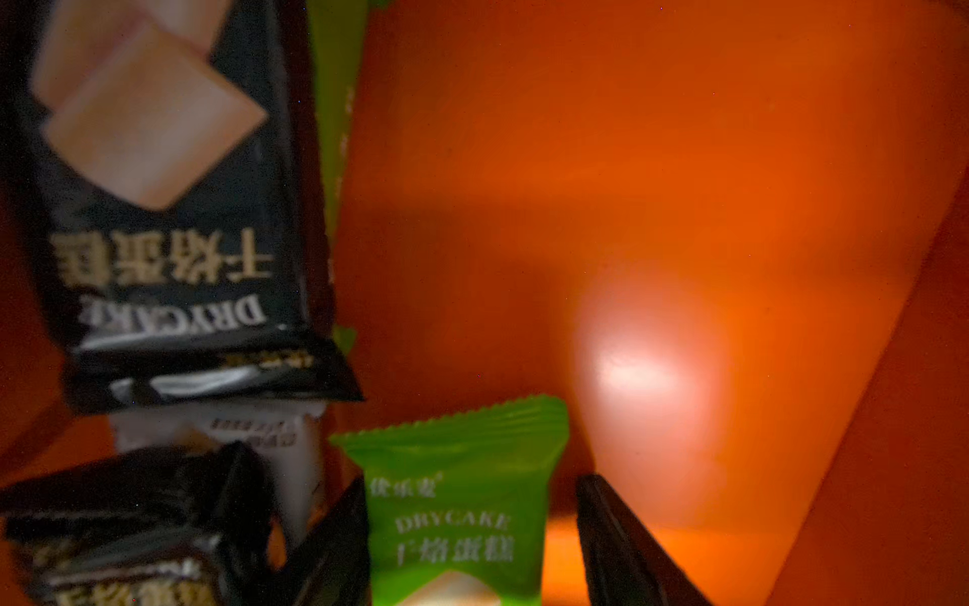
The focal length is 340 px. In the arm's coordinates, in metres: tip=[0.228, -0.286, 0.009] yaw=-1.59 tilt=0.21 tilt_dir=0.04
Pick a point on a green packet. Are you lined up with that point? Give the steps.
Green packet: pixel (456, 525)
Spot straight below the gripper: (480, 489)
Error right in the image ~ -0.006 m
Error up in the image ~ 0.003 m
Image right, in the arm's axes = (cos(yaw), sin(yaw)) = (cos(-1.59), sin(-1.59)) = (-0.019, -1.000)
Image up, in the arm's axes = (-sin(yaw), cos(yaw)) = (1.000, -0.019)
Move = error right * image right + error up * image up = -0.006 * (-0.019, -1.000) + 0.003 * (1.000, -0.019) = (0.003, 0.006) m
Goal = tip + move = (0.228, -0.286) + (0.003, 0.006) = (0.231, -0.280) m
Length of the move = sqrt(0.003**2 + 0.006**2) = 0.007 m
Lined up (within 0.02 m)? 0.007 < 0.02, so yes
